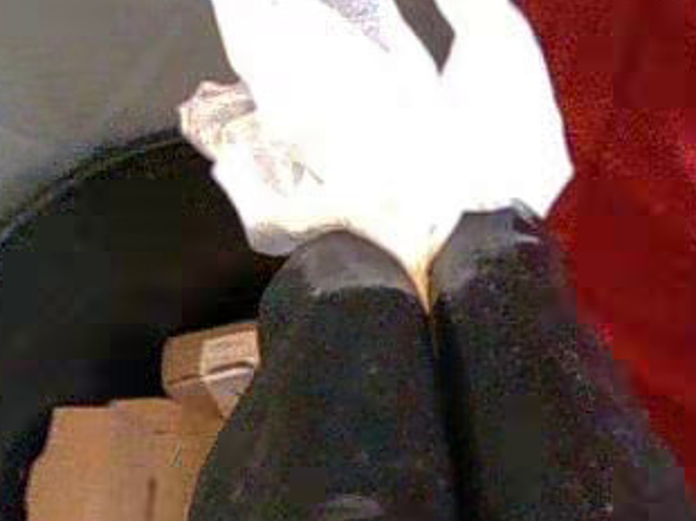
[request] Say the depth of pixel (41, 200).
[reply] 435 mm
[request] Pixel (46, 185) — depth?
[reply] 438 mm
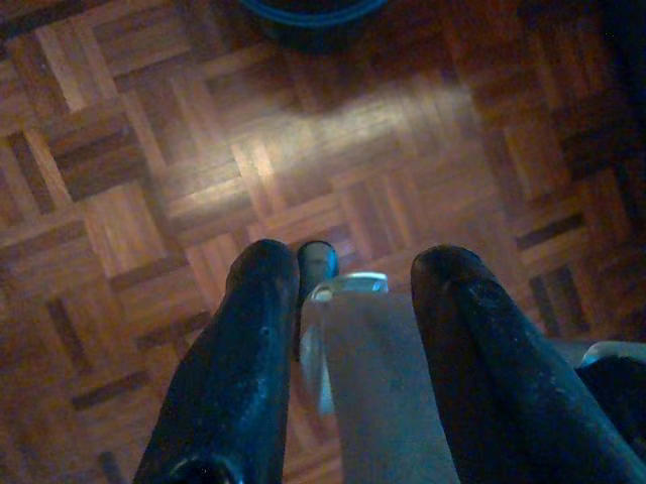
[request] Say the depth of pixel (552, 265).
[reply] 674 mm
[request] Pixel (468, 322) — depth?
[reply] 69 mm
